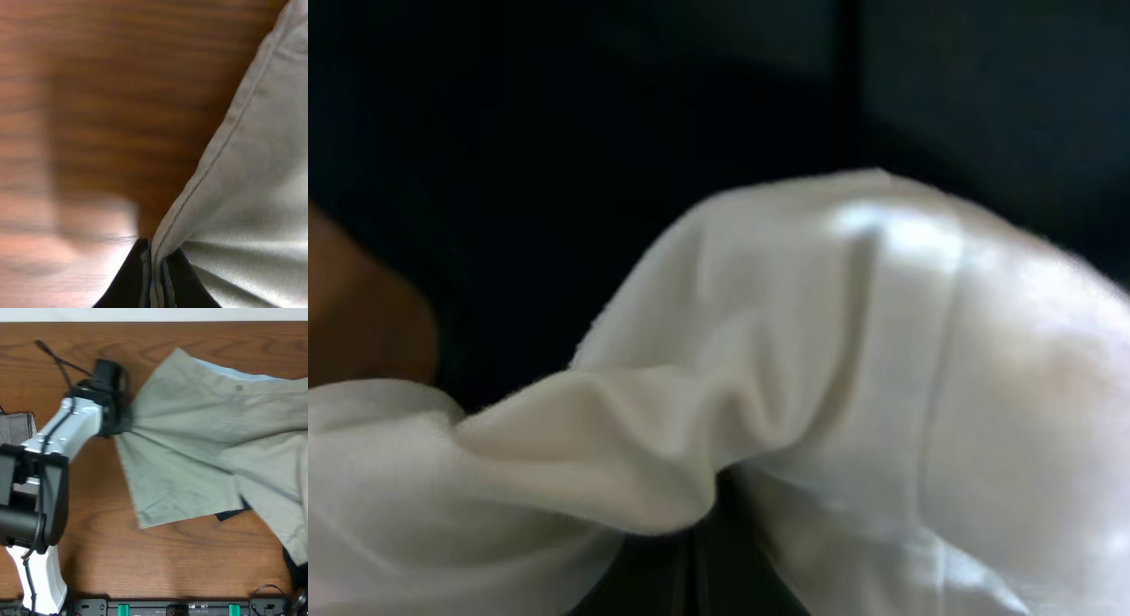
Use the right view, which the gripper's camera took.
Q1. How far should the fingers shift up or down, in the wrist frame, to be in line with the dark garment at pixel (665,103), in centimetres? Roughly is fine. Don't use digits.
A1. up six centimetres

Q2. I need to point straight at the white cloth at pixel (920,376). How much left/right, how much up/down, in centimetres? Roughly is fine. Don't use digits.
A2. right four centimetres, up two centimetres

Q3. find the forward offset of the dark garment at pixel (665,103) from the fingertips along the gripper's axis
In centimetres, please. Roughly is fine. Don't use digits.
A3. four centimetres

